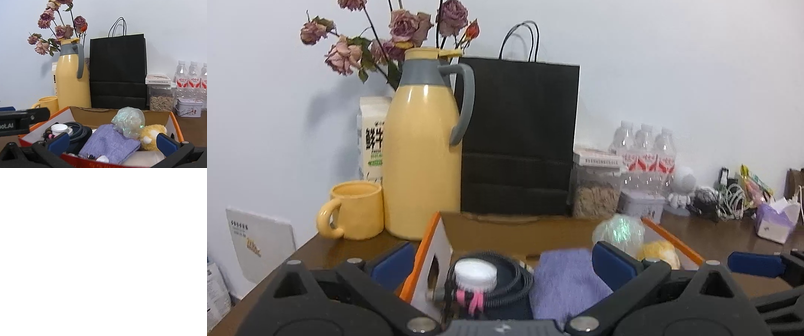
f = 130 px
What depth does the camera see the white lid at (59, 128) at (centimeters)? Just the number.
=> 29.4
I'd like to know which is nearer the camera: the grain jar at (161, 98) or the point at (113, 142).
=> point at (113, 142)
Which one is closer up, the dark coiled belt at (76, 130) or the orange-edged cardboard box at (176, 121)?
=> orange-edged cardboard box
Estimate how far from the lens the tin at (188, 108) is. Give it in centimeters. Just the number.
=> 44.4
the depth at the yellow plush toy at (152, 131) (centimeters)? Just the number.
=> 22.2
